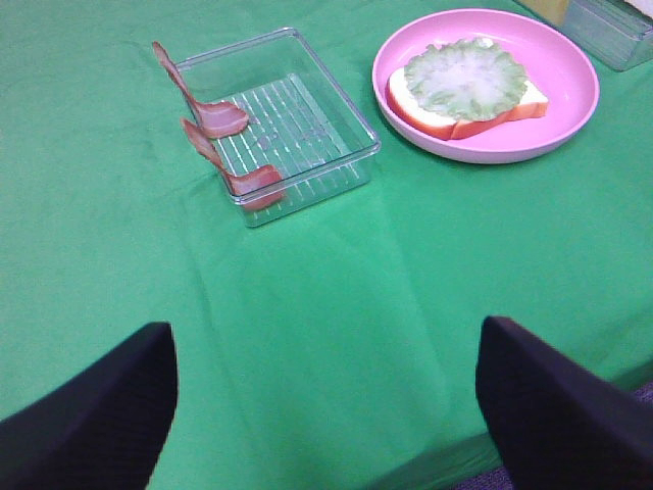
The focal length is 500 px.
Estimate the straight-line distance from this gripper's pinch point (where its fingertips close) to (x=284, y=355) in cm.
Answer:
25.1

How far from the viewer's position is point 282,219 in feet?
1.42

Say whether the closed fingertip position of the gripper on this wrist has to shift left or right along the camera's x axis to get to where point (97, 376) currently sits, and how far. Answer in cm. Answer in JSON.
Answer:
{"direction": "left", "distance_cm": 4.0}

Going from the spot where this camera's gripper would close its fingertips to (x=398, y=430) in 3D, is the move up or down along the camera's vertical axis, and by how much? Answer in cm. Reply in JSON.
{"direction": "down", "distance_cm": 10.3}

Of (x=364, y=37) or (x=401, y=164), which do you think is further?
(x=364, y=37)

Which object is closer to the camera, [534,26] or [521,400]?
[521,400]

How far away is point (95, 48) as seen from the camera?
58.9 cm

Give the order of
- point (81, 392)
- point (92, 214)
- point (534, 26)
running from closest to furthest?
point (81, 392)
point (92, 214)
point (534, 26)

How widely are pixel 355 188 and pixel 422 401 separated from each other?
19.0cm

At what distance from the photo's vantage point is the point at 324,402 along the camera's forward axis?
1.120 feet

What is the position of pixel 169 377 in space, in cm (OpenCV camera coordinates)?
(-3.5, 3.5, 11.5)

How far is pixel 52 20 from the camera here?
2.053ft

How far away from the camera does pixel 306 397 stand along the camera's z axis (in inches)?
13.53

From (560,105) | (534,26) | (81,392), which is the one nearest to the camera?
(81,392)

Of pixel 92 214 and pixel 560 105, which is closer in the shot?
pixel 92 214

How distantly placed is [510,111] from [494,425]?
0.41 m

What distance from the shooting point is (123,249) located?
42.2 centimetres

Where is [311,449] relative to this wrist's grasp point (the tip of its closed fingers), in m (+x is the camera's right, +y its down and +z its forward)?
(-0.008, 0.114, 0.204)

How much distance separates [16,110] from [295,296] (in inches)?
14.67

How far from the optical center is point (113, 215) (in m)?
0.44

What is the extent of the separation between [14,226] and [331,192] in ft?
0.91

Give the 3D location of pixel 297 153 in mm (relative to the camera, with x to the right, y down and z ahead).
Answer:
(-26, -66, 476)

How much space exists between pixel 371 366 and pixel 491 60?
32.5cm

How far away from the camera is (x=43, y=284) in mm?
405

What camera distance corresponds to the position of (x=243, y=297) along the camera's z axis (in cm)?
39.0

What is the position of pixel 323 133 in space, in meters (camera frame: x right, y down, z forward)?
(-0.001, -0.087, 0.490)

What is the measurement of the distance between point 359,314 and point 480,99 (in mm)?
237
